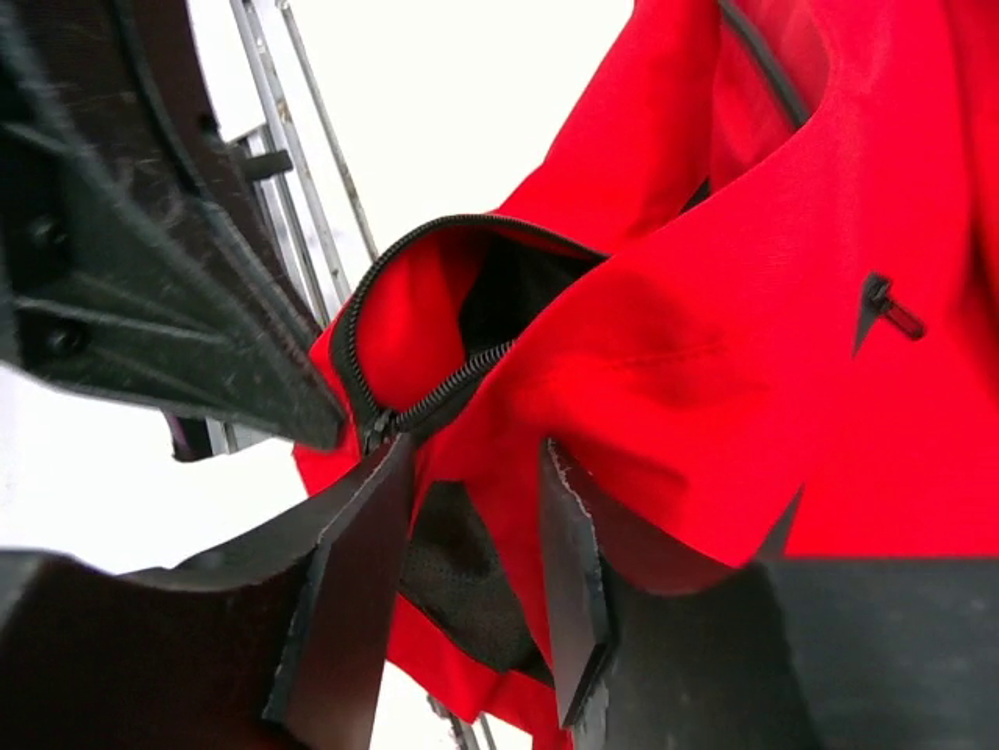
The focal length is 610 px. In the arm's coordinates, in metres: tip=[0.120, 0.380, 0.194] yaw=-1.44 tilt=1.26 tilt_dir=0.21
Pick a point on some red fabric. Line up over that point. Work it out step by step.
Red fabric: at (695, 371)
Going straight down, the gripper lands at: (474, 452)
Offset right in the image ~ 0.054 m
Offset up in the image ~ 0.018 m
Image right, in the arm's axes = (cos(yaw), sin(yaw)) = (cos(-1.44), sin(-1.44)) = (0.130, -0.991)
Image up, in the arm's axes = (-sin(yaw), cos(yaw)) = (0.991, 0.130)
Move = offset right * image right + offset up * image up = 0.054 * (0.130, -0.991) + 0.018 * (0.991, 0.130) = (0.025, -0.051) m
New position = tip + move = (0.120, 0.380) + (0.025, -0.051) = (0.145, 0.329) m
Length of the move = sqrt(0.025**2 + (-0.051)**2) = 0.057 m
Lined up before the move (within 0.02 m)? 0.057 >= 0.02, so no
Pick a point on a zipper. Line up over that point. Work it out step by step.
Zipper: at (380, 422)
Going straight down, the gripper lands at: (474, 452)
Offset right in the image ~ -0.024 m
Offset up in the image ~ 0.007 m
Image right, in the arm's axes = (cos(yaw), sin(yaw)) = (cos(-1.44), sin(-1.44)) = (0.130, -0.991)
Image up, in the arm's axes = (-sin(yaw), cos(yaw)) = (0.991, 0.130)
Move = offset right * image right + offset up * image up = -0.024 * (0.130, -0.991) + 0.007 * (0.991, 0.130) = (0.004, 0.025) m
New position = tip + move = (0.120, 0.380) + (0.004, 0.025) = (0.124, 0.405) m
Length of the move = sqrt(0.004**2 + 0.025**2) = 0.025 m
Lined up before the move (within 0.02 m)? 0.025 >= 0.02, so no
